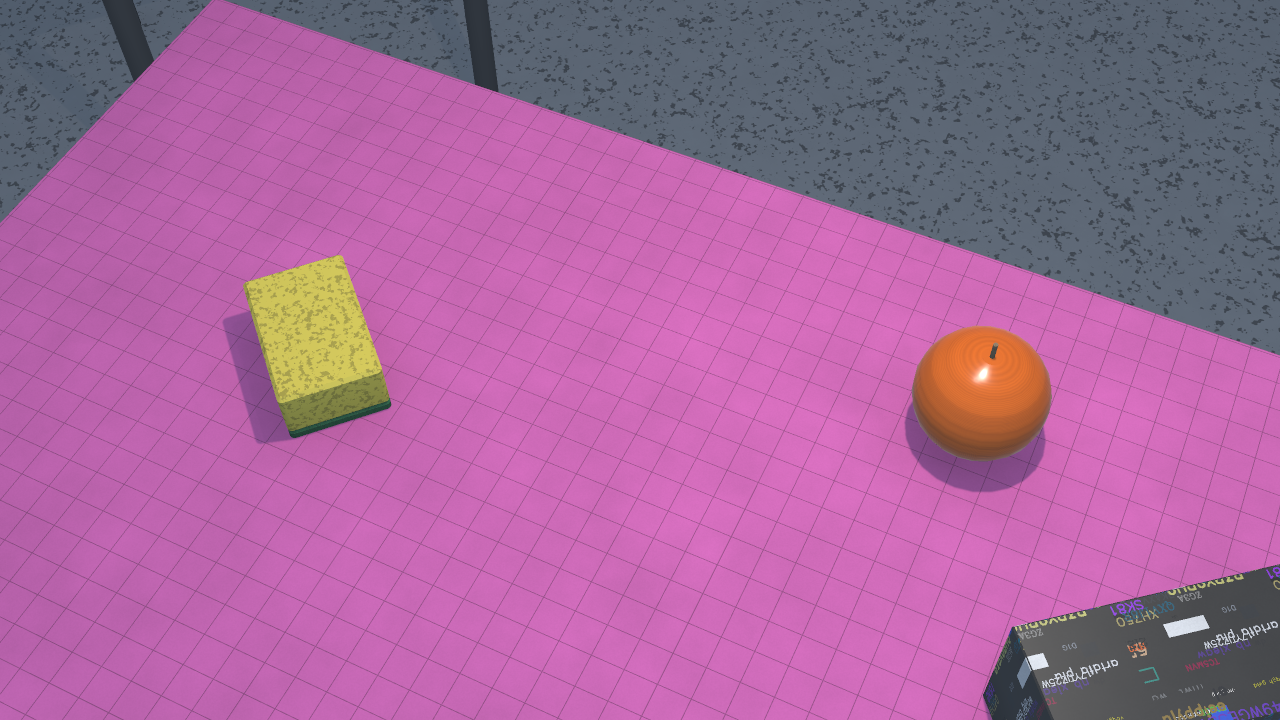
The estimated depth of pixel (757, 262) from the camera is 34.2 in.
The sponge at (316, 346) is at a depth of 31.2 in.
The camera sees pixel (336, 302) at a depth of 31.8 in.
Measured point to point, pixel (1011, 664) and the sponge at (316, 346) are 15.2 in apart.
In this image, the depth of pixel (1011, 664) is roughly 26.0 in.
